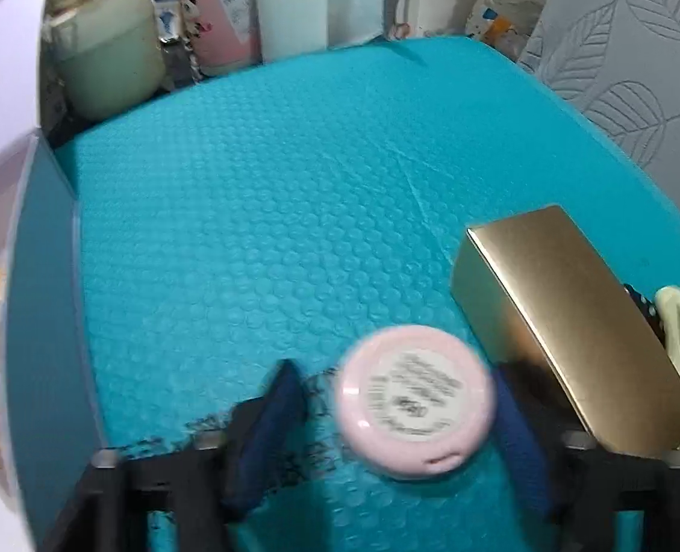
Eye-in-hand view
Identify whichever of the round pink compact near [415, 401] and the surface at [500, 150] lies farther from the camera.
the surface at [500, 150]
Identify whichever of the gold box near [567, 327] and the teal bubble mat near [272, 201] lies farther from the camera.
the teal bubble mat
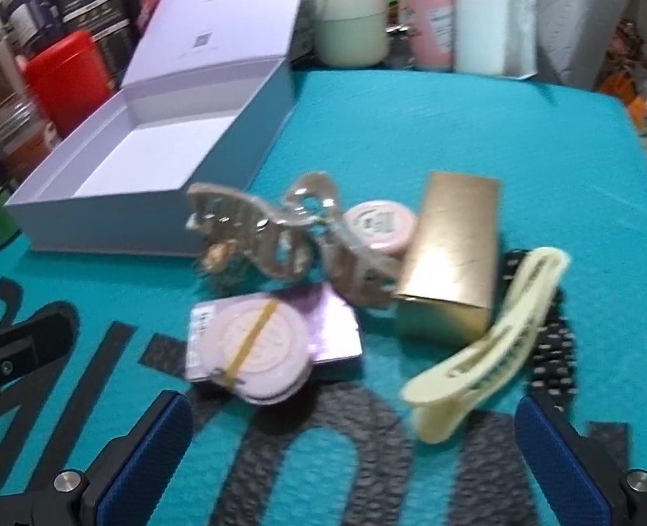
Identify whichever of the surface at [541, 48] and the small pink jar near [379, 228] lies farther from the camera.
the surface at [541, 48]
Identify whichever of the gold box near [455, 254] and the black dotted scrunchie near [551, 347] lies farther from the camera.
the gold box
